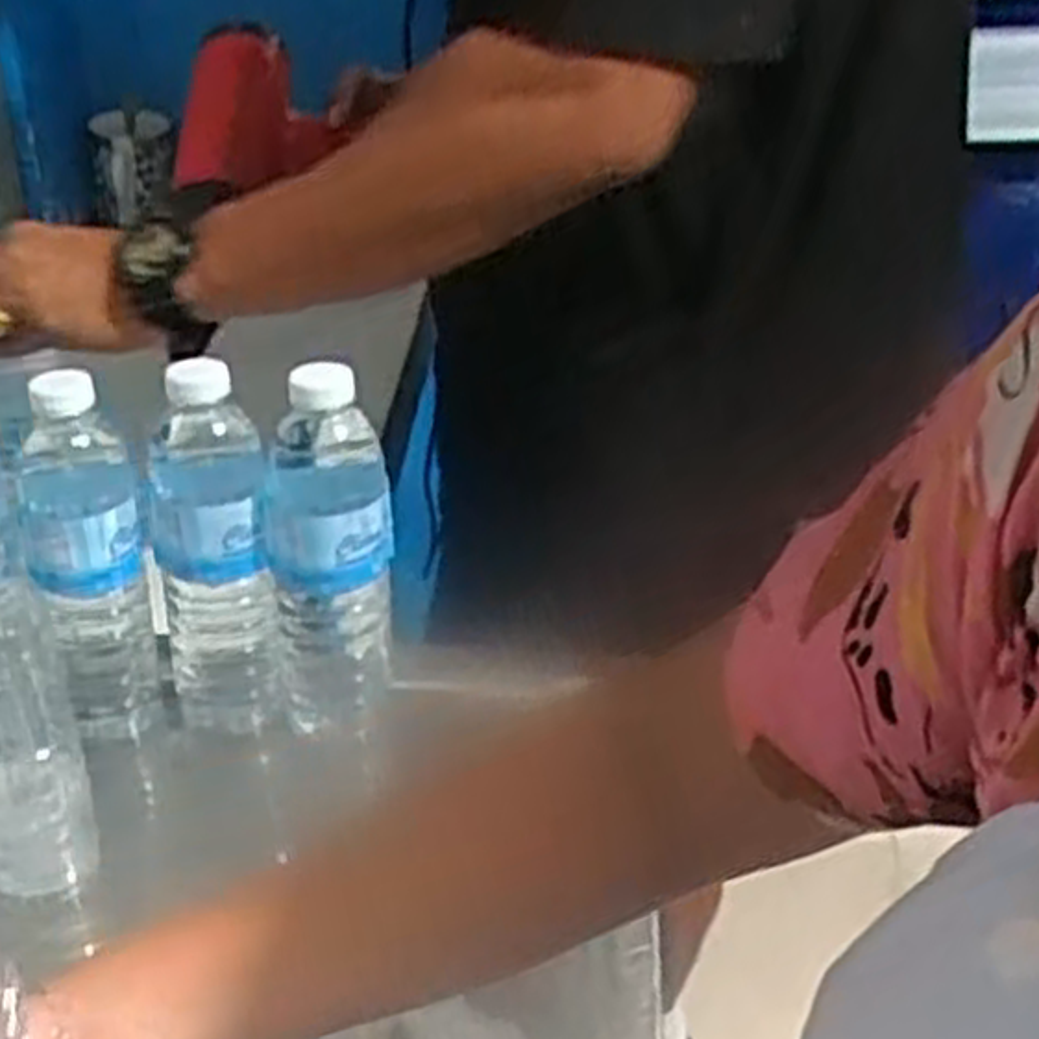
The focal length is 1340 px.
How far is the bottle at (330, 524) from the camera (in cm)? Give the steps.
Opposite edges: (332, 359), (332, 733)
True size ≈ 19.5 cm
Size in the image = 733 - 359 = 374 px
Distance = focal length × true size / size in the image = 1340 × 19.5 / 374 = 69.9 cm
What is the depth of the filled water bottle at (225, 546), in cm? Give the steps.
Opposite edges: (195, 356), (228, 735)
True size ≈ 19.9 cm
Size in the image = √((228 - 195)² + (735 - 356)²) = 380 px
Distance = focal length × true size / size in the image = 1340 × 19.9 / 380 = 70.2 cm
